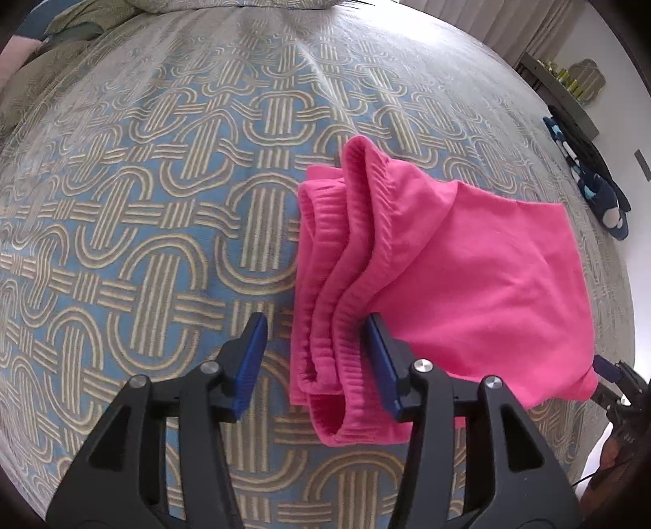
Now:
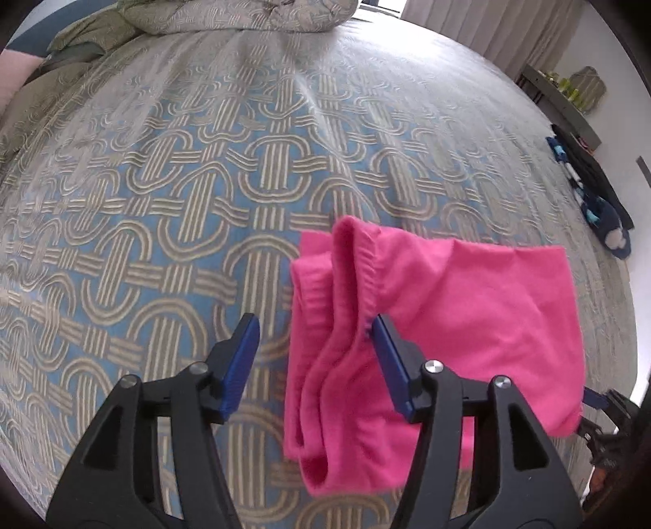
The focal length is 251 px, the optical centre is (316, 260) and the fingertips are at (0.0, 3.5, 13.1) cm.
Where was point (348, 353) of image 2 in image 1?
[366, 269]
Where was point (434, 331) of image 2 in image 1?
[446, 261]
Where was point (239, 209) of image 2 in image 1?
[244, 151]
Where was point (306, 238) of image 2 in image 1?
[313, 170]
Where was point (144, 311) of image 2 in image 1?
[140, 248]
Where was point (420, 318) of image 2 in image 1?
[432, 247]
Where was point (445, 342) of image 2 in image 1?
[457, 274]
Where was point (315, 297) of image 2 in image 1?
[327, 211]
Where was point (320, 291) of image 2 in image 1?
[333, 205]
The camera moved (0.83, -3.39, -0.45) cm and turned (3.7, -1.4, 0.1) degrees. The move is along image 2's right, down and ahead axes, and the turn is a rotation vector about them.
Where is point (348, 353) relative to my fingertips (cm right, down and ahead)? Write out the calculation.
Match in image 1: (366, 269)
Lens distortion: small
Without the rotation = (366, 269) rotated by (-3.7, 1.4, -0.1) degrees = (373, 285)
Parallax in y = 285 - 353 = -68 px
Pixels from centre = 285 - 260 = 25 px
Depth = (focal length * move down - pixels from centre * move ahead) / parallax = (251 * (-3.39) - 25 * (-0.45)) / (-68) = (-850.89 - (-11.25)) / (-68) = -839.64 / (-68) = 12.3 cm
Right of the camera: about 1.7 cm
Down from the camera: about 4.9 cm
Offset = (right, down, depth) - fingertips = (1.7, 4.9, 12.3) - (0.0, 3.5, 13.1) = (1.7, 1.4, -0.8) cm
Would closing now pinch that exact spot? maybe
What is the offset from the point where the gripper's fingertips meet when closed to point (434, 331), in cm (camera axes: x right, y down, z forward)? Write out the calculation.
Match in image 1: (446, 261)
Lens distortion: too large to triangulate
Depth: about 14.2 cm
Right of the camera: about 7.5 cm
Down from the camera: about 4.5 cm
Offset = (right, down, depth) - fingertips = (7.5, 4.5, 14.2) - (0.0, 3.5, 13.1) = (7.5, 1.0, 1.1) cm
Would closing now pinch that exact spot? no
